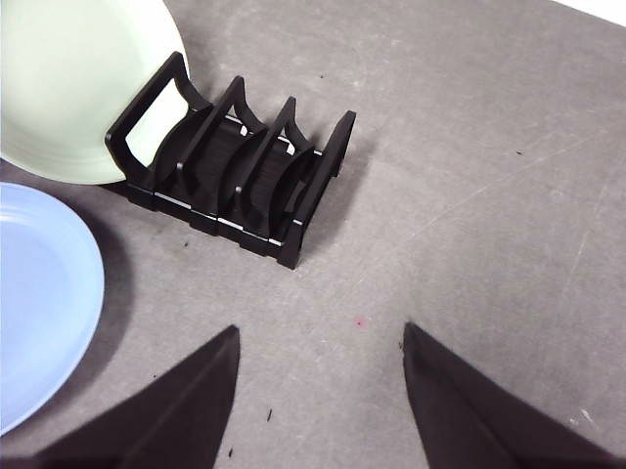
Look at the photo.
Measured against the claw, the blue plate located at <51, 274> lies left.
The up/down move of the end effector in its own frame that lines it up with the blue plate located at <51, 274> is 8 cm down.
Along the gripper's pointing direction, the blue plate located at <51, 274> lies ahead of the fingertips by 20 cm.
